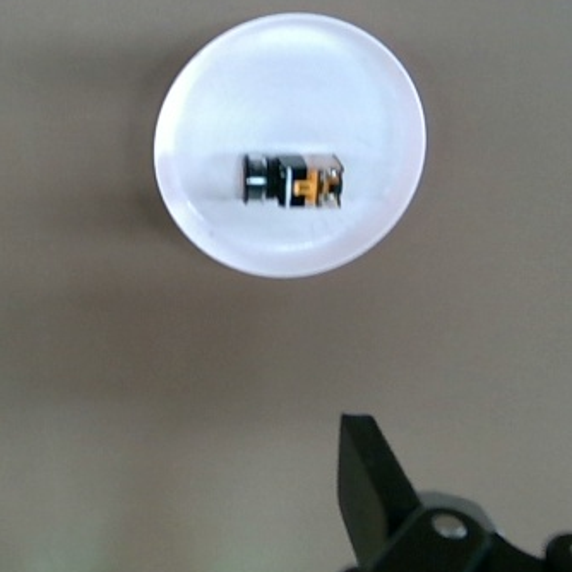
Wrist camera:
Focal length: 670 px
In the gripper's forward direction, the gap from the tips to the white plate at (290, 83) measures 29.6 centimeters.
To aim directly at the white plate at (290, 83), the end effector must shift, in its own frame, up.
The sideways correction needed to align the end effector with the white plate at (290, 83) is 7.8 centimeters right.
